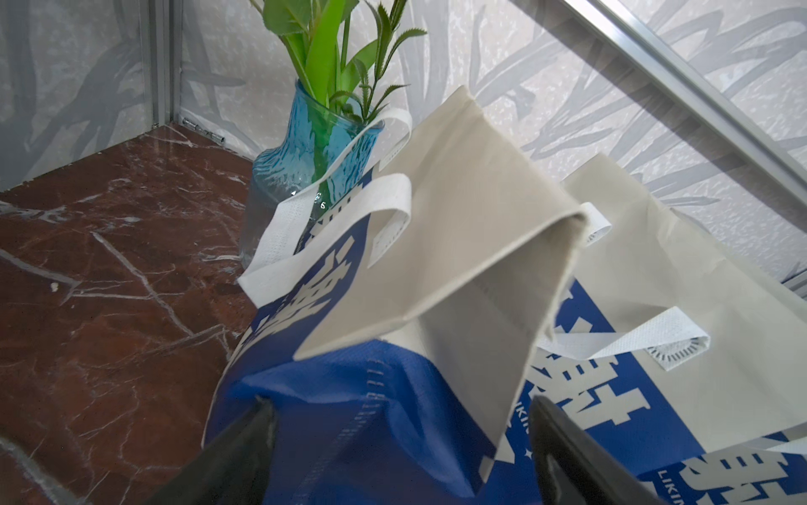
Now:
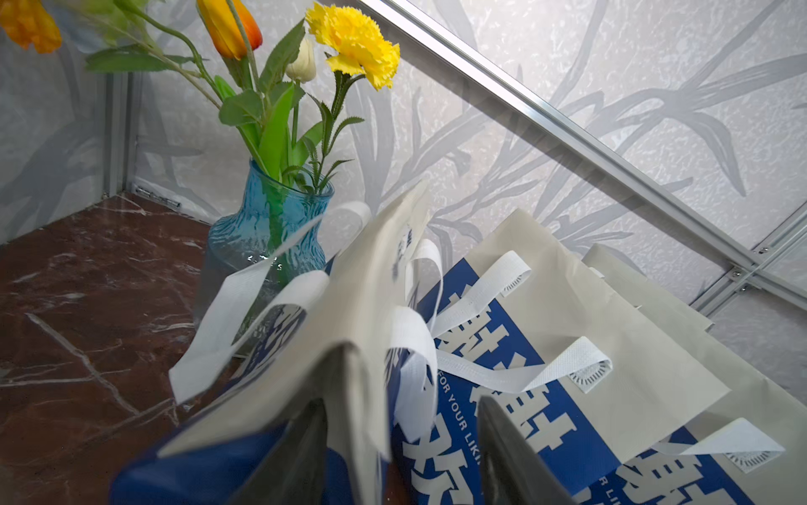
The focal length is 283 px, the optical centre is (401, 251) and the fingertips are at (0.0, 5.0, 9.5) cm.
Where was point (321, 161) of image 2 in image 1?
[373, 86]
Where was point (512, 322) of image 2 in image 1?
[578, 284]
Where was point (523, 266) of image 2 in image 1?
[602, 221]
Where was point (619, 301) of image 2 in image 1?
[730, 269]
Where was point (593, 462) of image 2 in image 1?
[667, 445]
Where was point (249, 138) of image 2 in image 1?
[295, 52]
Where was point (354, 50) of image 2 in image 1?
out of view
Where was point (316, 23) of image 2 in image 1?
out of view
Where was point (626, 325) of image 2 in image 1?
[736, 299]
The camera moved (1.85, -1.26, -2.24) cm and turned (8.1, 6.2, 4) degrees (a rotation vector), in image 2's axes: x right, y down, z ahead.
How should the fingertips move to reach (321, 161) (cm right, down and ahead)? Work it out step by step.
In image 1: (373, 86)
Lens distortion: small, but non-square pixels can throw off triangulation
Estimated depth ≈ 28.2 cm
Right of the camera ≈ -8.0 cm
Down from the camera ≈ -8.4 cm
From the fingertips = (right, down, depth) − fingertips = (-8.0, -8.4, 28.2) − (0.0, 5.0, 9.5) = (-8.0, -13.4, 18.7) cm
If I closed now, would that point be between the fingertips? no
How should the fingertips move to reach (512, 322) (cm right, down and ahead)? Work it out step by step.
In image 1: (578, 284)
Lens distortion: small
With the camera's turn undone = (578, 284) rotated by (-8.1, -6.2, -4) degrees = (544, 311)
Parallax in x = 544 − 512 = 32 px
Pixels from centre = 544 − 401 = 143 px
Depth = (focal length × move right − pixels from centre × move ahead) / parallax = (283 × 1.85 − 143 × (-2.24)) / 32 = (523.55 − (-320.32)) / 32 = 843.87 / 32 = 26.4 cm
Right of the camera ≈ 10.3 cm
Down from the camera ≈ 6.2 cm
From the fingertips = (right, down, depth) − fingertips = (10.3, 6.2, 26.4) − (0.0, 5.0, 9.5) = (10.3, 1.2, 16.9) cm
If I closed now, would that point be between the fingertips? no
